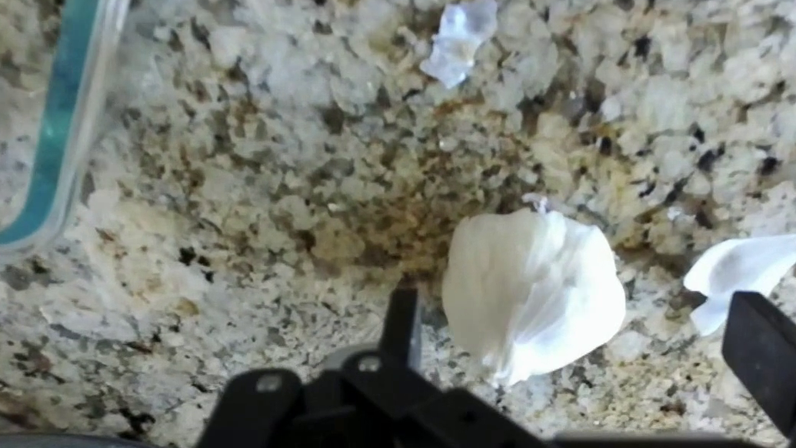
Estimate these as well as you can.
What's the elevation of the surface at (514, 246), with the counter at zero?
Its height is 0.030 metres.

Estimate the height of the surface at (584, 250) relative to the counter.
Its height is 0.029 metres.

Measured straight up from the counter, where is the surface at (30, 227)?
It's 0.062 metres up.

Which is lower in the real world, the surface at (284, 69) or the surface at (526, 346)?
The surface at (284, 69) is lower.

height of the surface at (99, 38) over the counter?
It's 0.060 metres up.

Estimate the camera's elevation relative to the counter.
It's 0.180 metres up.

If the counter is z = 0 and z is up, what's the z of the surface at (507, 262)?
Its height is 0.032 metres.

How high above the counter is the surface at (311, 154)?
Its height is 0.000 metres.

